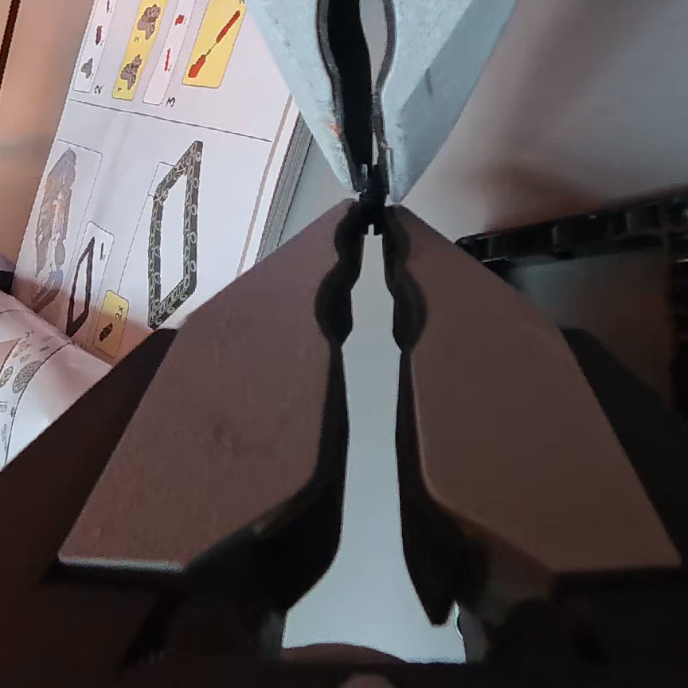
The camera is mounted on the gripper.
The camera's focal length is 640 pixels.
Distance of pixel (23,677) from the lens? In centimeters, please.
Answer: 6.1 cm
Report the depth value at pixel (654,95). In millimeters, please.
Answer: 128 mm
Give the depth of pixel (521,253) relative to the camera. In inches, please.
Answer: 5.5 in
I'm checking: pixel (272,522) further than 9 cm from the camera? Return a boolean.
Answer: false
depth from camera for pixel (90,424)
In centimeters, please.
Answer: 8.3 cm
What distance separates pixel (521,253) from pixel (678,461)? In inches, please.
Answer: 2.8 in
